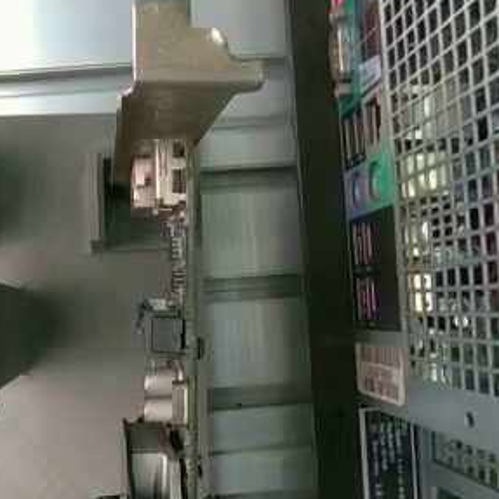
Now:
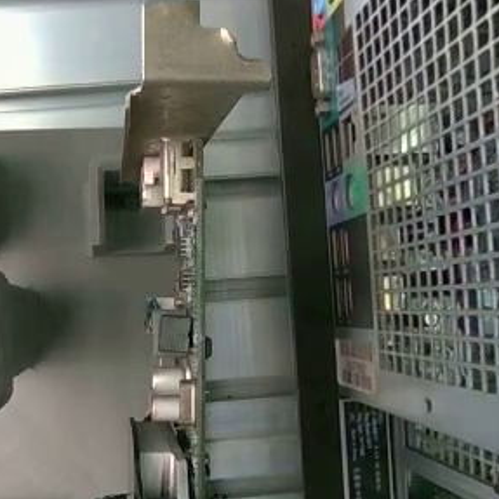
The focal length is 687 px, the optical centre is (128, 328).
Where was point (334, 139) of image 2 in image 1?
[356, 125]
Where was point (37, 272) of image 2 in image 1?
[31, 270]
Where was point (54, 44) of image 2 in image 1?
[52, 23]
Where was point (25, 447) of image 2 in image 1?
[17, 460]
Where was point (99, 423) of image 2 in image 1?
[98, 434]
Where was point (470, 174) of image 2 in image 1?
out of view
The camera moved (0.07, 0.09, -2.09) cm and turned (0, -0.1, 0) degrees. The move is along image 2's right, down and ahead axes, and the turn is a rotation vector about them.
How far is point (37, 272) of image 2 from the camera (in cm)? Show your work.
In image 1: (31, 270)
Lens distortion: small
Corrected for the turn = (31, 270) rotated by (0, 0.1, 0) degrees = (32, 270)
Disparity in x = 32 - 37 = -5 px, too small to triangulate
Estimated depth ≈ 26.4 cm
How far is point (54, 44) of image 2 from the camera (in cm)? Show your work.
In image 1: (52, 23)
Lens distortion: small
Corrected for the turn = (52, 23) rotated by (0, 0.1, 0) degrees = (53, 23)
Disparity in y = 23 - 44 = -21 px
Pixels from centre = 23 - 328 = -305 px
Depth = (focal length * move down - pixels from centre * move ahead) / disparity = (687 * 0.09 - (-305) * (-2.09)) / (-21) = (61.83 - 637.45) / (-21) = -575.62 / (-21) = 27.4 cm
